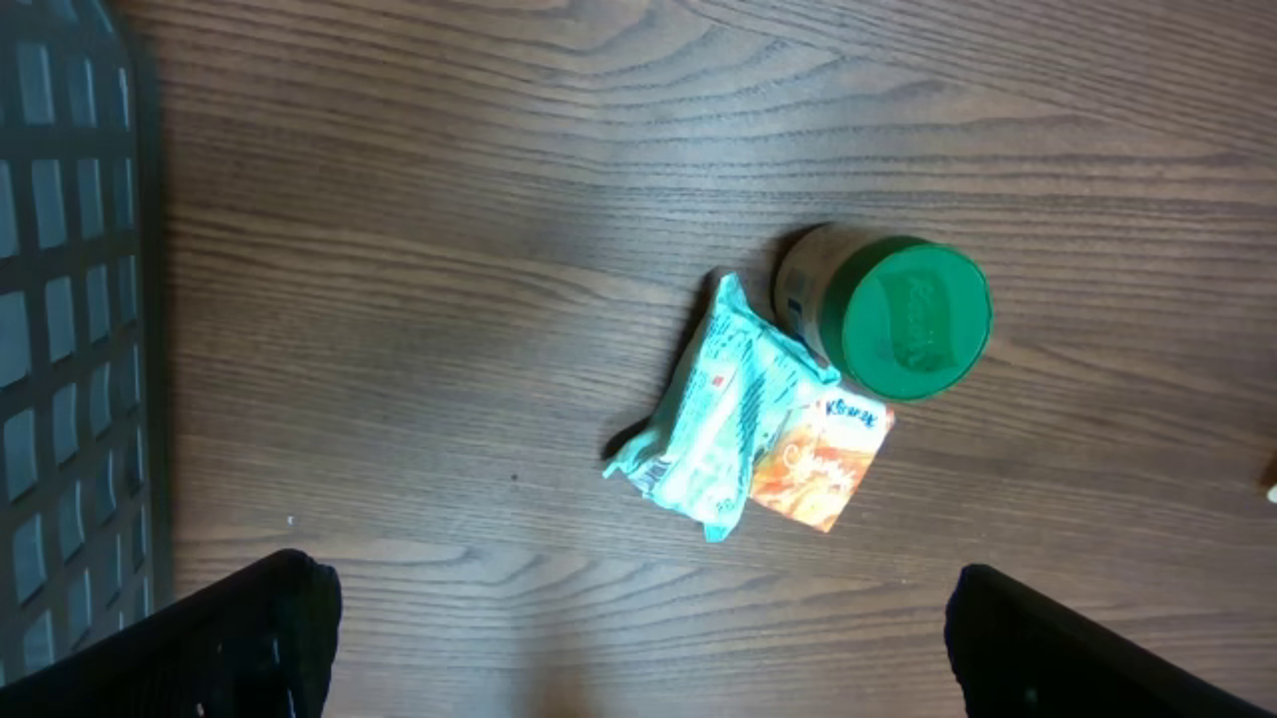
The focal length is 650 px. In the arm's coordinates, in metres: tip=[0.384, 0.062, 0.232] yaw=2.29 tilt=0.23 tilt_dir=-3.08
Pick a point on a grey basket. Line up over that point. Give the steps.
Grey basket: at (86, 575)
Spot straight below the gripper: (570, 299)
Offset right in the image: about -0.181 m
Offset up in the image: about -0.082 m
Image right, in the arm's axes = (cos(yaw), sin(yaw)) = (cos(2.29), sin(2.29)) = (-0.659, 0.752)
Image up, in the arm's axes = (-sin(yaw), cos(yaw)) = (-0.752, -0.659)
Move = offset right * image right + offset up * image up = -0.181 * (-0.659, 0.752) + (-0.082) * (-0.752, -0.659) = (0.181, -0.082) m
Target = tip + move = (0.384, 0.062) + (0.181, -0.082) = (0.565, -0.020) m
Distance to move = sqrt(0.181^2 + (-0.082)^2) = 0.199 m
Lined up before moving (within 0.02 m)? 0.199 >= 0.02, so no
